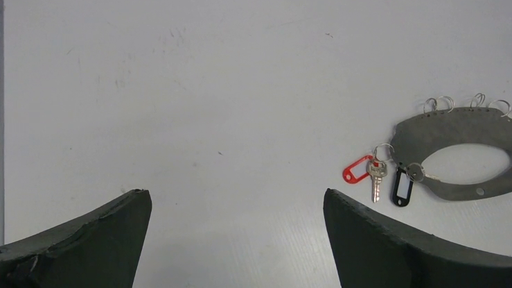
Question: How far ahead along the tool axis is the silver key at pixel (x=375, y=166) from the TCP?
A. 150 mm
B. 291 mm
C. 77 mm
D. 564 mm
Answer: A

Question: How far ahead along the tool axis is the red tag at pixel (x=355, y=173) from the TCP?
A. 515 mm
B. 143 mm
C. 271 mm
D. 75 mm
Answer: B

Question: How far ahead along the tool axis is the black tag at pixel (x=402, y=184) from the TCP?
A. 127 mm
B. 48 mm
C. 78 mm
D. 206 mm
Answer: A

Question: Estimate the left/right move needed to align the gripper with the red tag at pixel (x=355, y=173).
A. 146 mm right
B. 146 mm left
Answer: A

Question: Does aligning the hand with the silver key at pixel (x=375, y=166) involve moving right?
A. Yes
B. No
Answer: A

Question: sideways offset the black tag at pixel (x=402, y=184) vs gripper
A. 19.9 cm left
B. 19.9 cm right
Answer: B

